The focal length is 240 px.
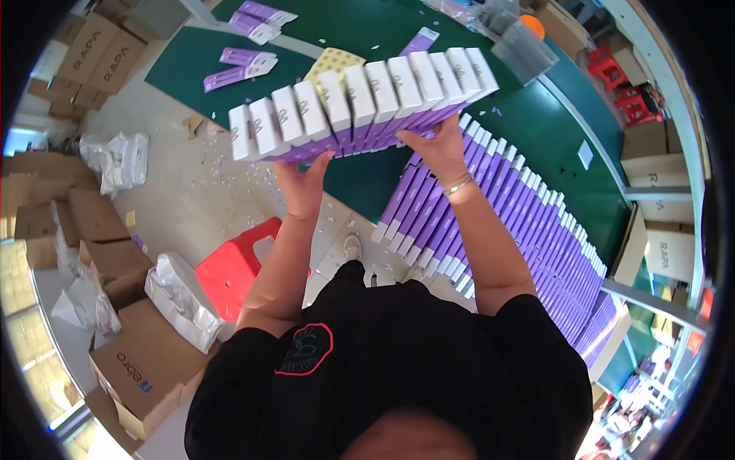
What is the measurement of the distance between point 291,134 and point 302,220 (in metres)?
0.194

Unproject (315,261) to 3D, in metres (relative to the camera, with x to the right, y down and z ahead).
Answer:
(-0.239, 0.167, 1.302)

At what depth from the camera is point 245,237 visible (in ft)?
2.998

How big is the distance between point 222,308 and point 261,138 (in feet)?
3.269

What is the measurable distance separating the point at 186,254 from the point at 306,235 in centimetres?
152.5

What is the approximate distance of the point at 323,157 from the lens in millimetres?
347

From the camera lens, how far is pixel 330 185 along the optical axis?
0.582m

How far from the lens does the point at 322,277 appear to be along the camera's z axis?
130.8cm

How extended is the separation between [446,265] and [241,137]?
0.468 metres

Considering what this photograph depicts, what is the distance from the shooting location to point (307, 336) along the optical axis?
240mm

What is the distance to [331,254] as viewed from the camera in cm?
130.1

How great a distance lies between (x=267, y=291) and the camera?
0.347 metres

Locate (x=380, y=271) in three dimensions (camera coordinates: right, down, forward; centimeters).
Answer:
(12.1, 21.5, 128.3)

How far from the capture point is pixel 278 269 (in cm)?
35.5

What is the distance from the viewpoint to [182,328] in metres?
1.109

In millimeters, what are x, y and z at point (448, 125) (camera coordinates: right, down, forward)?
(134, -159, 310)
